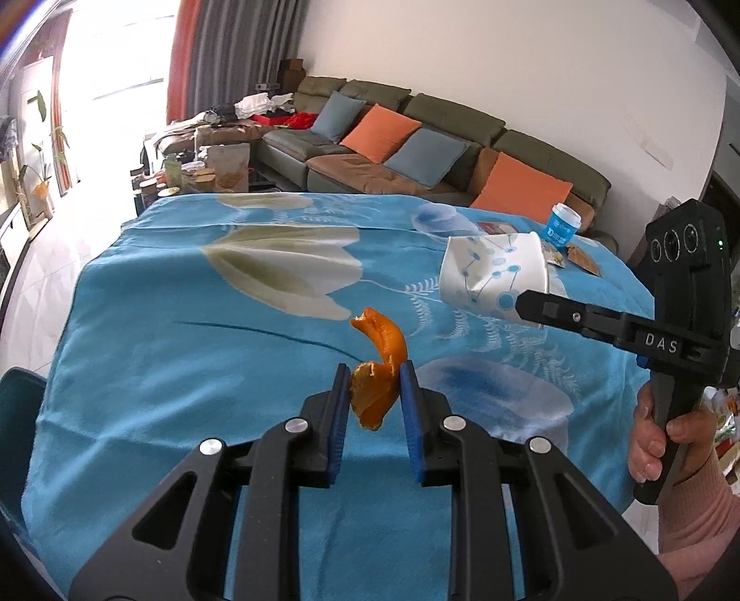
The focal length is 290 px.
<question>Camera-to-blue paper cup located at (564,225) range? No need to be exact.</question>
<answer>Looks like 383 millimeters.</answer>
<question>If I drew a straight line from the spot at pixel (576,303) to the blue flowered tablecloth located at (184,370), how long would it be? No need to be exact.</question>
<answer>Just about 236 millimeters.</answer>
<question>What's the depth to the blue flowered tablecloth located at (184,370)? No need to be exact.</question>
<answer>143 millimeters or so.</answer>
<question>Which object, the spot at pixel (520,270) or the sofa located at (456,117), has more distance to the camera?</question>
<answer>I think the sofa located at (456,117).</answer>
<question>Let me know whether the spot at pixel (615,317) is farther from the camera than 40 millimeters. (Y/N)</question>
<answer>Y</answer>
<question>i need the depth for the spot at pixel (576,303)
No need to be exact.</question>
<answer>Close to 132 millimeters.</answer>
